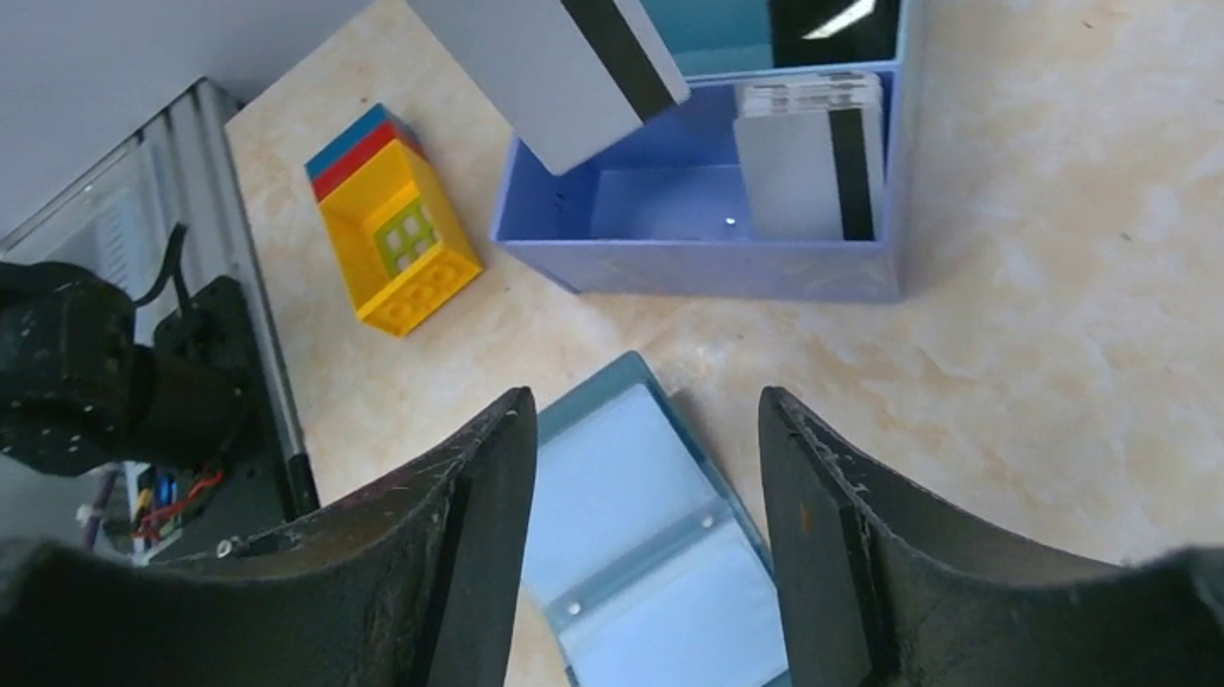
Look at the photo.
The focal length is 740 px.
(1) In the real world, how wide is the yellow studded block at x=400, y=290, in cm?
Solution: 7.2 cm.
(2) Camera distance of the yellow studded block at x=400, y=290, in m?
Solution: 0.387 m.
